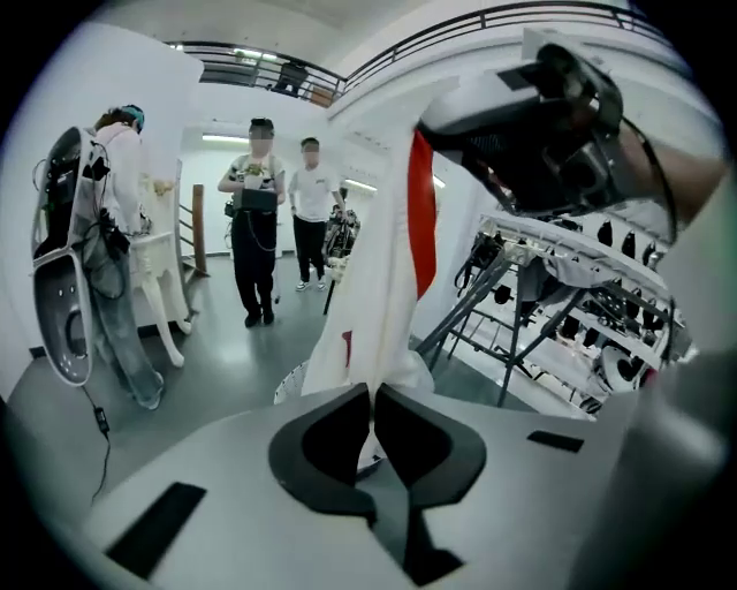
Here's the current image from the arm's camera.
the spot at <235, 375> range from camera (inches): 32.9
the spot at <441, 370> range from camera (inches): 46.6
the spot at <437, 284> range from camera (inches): 52.0
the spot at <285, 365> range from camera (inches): 39.7
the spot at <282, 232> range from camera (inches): 142.6
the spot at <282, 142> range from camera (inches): 108.6
